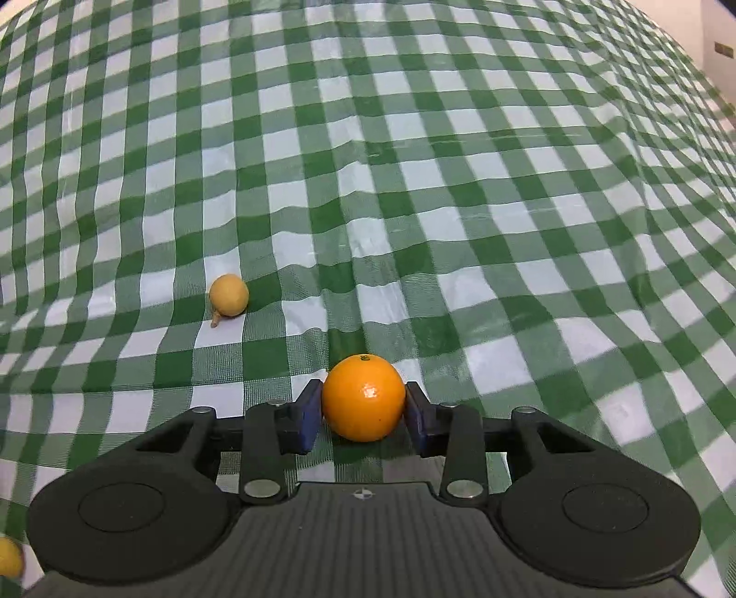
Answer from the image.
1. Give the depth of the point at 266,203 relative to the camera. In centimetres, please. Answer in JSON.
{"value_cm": 26.5}
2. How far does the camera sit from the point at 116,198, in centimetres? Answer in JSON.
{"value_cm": 25.8}
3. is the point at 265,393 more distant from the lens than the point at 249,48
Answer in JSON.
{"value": false}
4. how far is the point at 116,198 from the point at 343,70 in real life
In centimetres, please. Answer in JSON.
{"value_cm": 26.1}
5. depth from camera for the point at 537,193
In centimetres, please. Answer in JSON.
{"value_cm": 25.4}
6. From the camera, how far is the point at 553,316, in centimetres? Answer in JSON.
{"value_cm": 19.2}
